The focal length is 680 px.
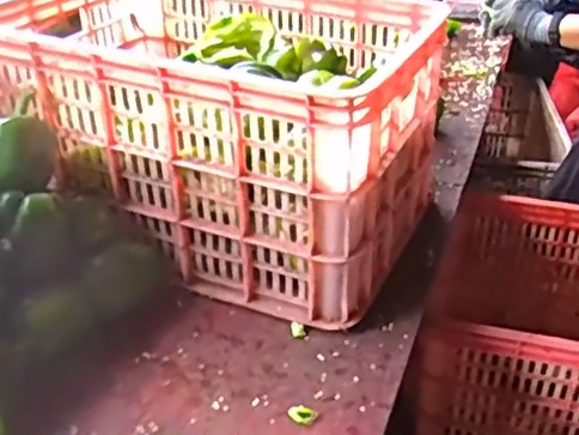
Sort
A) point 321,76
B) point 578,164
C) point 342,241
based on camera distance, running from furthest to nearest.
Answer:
point 578,164, point 321,76, point 342,241

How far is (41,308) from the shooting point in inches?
28.15

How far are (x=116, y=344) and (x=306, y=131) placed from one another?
1.011 feet

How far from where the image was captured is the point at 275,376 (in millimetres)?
716

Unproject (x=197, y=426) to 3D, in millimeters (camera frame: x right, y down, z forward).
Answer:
(-83, 193, 666)

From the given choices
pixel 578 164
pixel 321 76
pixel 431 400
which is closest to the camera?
pixel 321 76

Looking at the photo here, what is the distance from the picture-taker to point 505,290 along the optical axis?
1181mm

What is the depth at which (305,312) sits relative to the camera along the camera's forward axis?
29.99 inches

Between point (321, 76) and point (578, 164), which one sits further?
point (578, 164)

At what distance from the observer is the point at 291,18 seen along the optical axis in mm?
944

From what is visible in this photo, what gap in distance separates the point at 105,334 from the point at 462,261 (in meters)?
0.646

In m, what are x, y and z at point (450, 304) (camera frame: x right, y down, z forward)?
(0.289, 0.157, 1.213)

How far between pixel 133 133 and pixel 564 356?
1.910 ft

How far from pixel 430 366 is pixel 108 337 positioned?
417 millimetres

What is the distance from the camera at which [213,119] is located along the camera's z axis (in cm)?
69.2

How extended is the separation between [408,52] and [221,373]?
39.0cm

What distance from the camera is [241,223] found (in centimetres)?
74.3

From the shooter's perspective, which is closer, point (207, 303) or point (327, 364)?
point (327, 364)

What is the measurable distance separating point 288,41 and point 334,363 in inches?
18.08

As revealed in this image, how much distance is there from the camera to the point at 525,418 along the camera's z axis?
91.8cm

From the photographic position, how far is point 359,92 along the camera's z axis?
2.186 feet

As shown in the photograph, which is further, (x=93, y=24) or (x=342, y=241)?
(x=93, y=24)

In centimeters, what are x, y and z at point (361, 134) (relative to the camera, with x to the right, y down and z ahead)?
(7.0, -7.9, 65.0)
